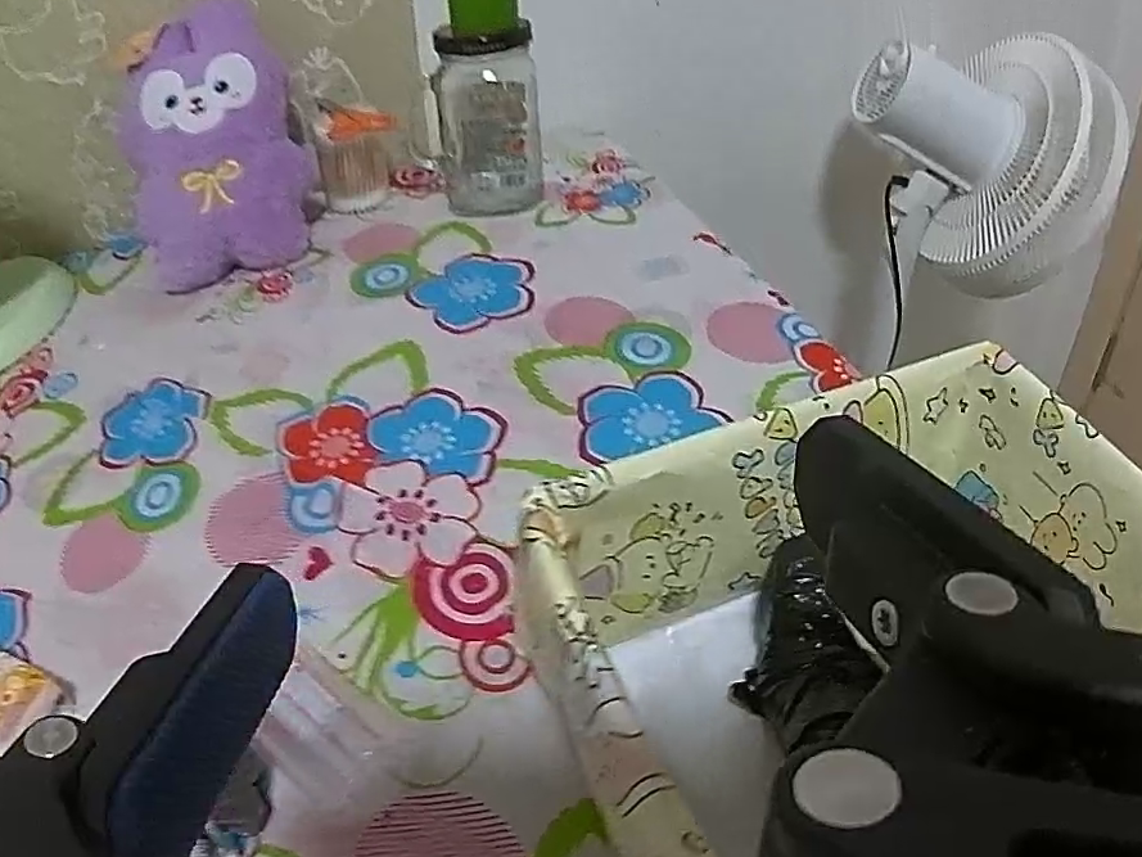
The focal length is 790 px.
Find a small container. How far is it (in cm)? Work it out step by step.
Position in the image: (487, 114)
Endpoints: (433, 93), (536, 83)
Size in pixels = √((536 − 433)² + (93 − 83)²) = 103 px
Physical size ≈ 7.4 cm
Distance from the camera = focal length × physical size / size in pixels = 790 × 7.4 / 103 = 56.8 cm
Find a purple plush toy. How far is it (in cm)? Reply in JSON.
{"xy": [224, 179], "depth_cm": 50.1}
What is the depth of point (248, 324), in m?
0.484
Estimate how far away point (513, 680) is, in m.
0.283
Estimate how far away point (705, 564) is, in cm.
26.9
